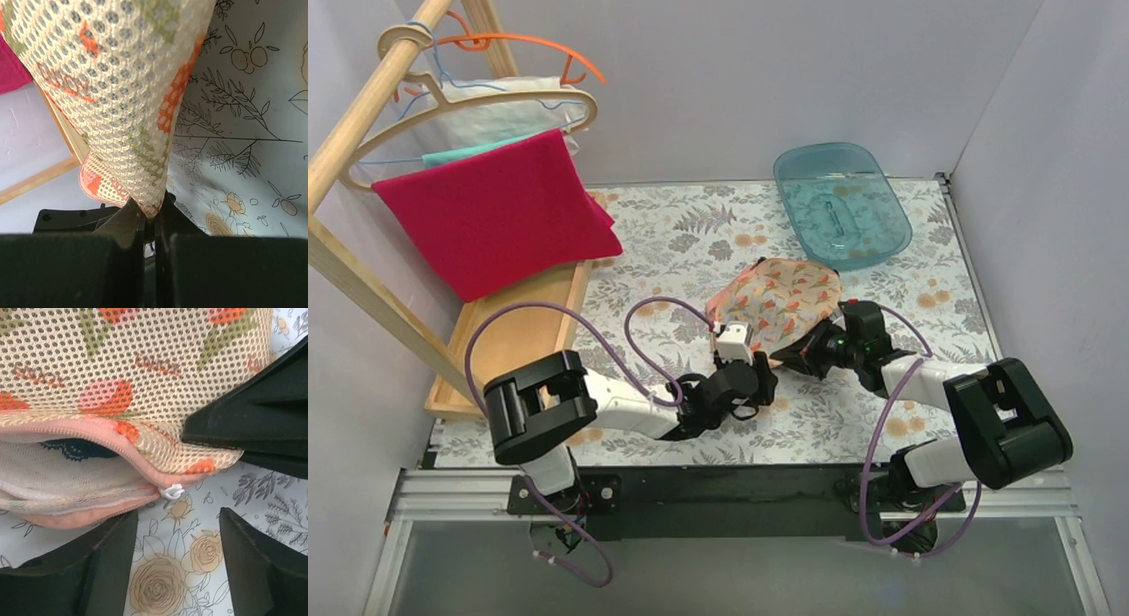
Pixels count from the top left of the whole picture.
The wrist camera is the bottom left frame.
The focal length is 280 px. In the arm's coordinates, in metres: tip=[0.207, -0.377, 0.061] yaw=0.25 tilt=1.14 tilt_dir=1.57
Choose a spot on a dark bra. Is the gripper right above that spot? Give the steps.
Dark bra: at (76, 450)
Where the gripper would land: (151, 517)
Gap right in the image ≈ -0.052 m
Gap up in the image ≈ 0.029 m
Image right, in the arm's axes = (cos(yaw), sin(yaw)) = (cos(0.25), sin(0.25)) = (0.969, 0.247)
Image up, in the arm's axes = (-sin(yaw), cos(yaw)) = (-0.247, 0.969)
Move = gap right × image right + gap up × image up = -0.052 × (0.969, 0.247) + 0.029 × (-0.247, 0.969) = (-0.058, 0.015) m
Target = tip + move = (0.207, -0.377) + (-0.058, 0.015) = (0.149, -0.362) m
Distance to move = √((-0.058)² + 0.015²) = 0.060 m
Lined up (within 0.02 m)? 0.060 ≥ 0.02, so no
